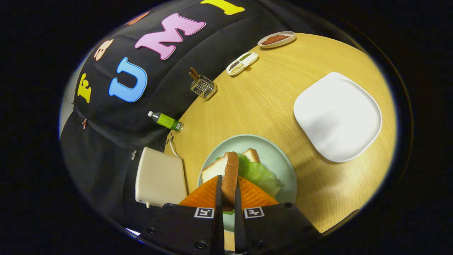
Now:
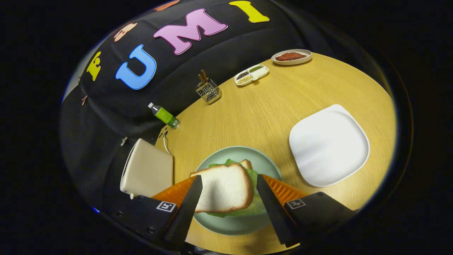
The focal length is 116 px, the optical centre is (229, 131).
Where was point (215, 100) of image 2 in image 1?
[212, 94]
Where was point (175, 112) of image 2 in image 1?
[176, 116]
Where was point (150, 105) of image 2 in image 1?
[149, 114]
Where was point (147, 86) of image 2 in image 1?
[143, 97]
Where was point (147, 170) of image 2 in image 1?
[156, 176]
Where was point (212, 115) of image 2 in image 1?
[212, 110]
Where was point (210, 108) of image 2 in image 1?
[209, 103]
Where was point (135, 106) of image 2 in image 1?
[136, 118]
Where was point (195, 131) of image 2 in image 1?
[199, 128]
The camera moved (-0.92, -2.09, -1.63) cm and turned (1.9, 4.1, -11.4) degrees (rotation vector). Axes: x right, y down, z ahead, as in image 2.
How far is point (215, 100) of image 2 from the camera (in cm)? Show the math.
Match in image 1: (212, 94)
Lens distortion: too large to triangulate
Depth ≈ 46.8 cm
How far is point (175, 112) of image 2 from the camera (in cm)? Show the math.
Match in image 1: (176, 116)
Lens distortion: too large to triangulate
Depth ≈ 76.7 cm
